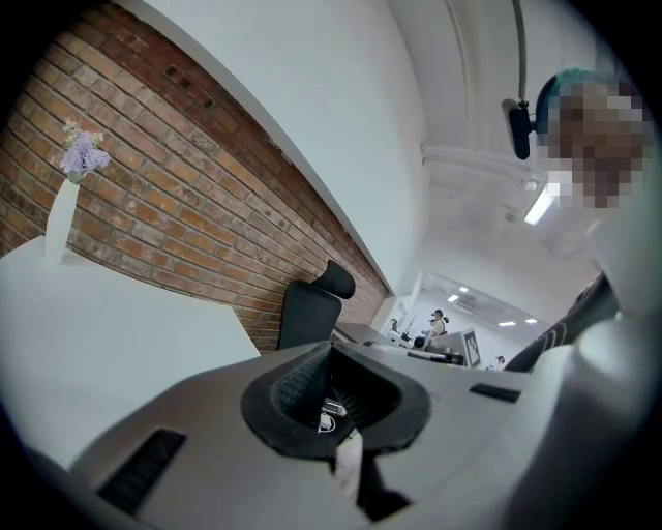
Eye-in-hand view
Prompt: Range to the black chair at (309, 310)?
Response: 0.89 m

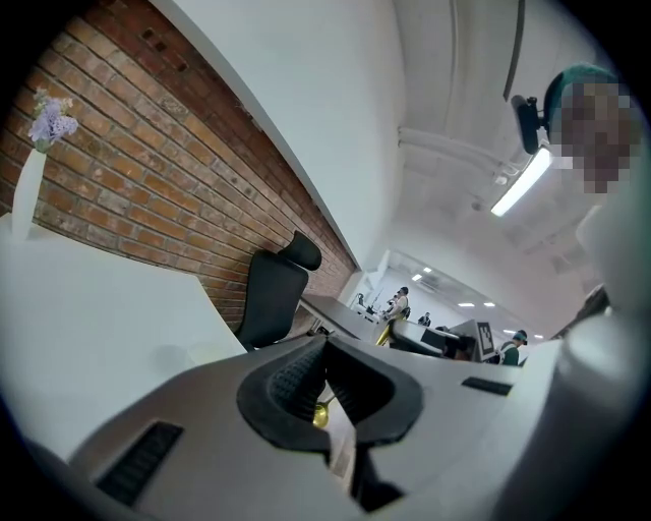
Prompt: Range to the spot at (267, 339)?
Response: 0.88 m

